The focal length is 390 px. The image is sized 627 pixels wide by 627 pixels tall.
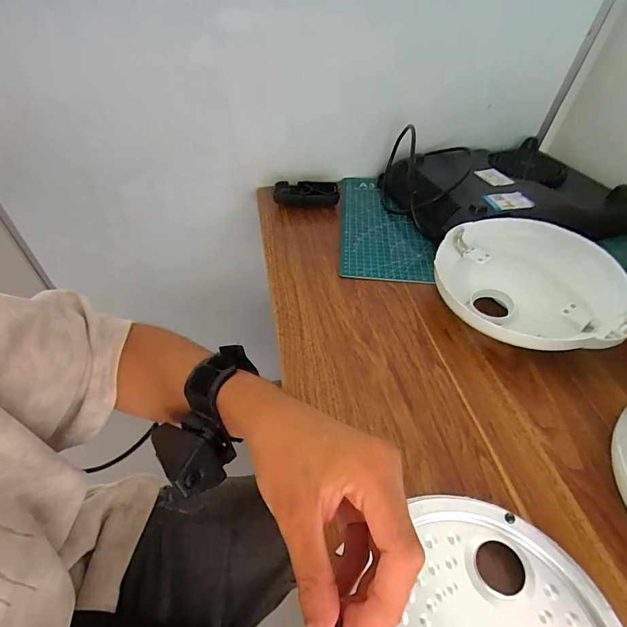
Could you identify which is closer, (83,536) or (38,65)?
(83,536)

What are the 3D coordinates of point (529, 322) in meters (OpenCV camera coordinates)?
(0.234, 0.009, 0.423)

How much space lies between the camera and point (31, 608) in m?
0.281

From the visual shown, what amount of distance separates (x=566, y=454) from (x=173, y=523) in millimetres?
411

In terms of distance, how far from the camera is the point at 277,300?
496 millimetres

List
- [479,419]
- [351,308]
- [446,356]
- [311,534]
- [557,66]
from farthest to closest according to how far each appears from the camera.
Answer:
[557,66] > [351,308] > [446,356] > [479,419] > [311,534]

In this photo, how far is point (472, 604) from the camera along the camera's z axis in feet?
0.854

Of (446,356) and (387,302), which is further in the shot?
(387,302)

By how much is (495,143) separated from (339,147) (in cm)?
33.0

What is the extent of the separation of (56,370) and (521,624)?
365mm

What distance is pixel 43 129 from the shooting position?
1056 mm

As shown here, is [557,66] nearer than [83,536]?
No

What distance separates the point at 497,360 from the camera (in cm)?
42.8

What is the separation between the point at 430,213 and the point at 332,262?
190 mm

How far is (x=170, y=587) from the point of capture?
40.2 cm

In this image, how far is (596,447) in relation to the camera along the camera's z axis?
0.356 meters

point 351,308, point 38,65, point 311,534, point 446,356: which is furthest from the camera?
point 38,65

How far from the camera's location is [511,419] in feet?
1.235

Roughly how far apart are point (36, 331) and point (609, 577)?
1.478ft

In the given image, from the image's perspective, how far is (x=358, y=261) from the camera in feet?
1.809

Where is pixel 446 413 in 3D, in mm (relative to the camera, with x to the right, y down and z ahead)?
(129, 97, 379)

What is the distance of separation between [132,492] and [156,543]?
0.221 feet

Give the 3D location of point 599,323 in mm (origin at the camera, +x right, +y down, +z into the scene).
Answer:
(309, 11, 421)
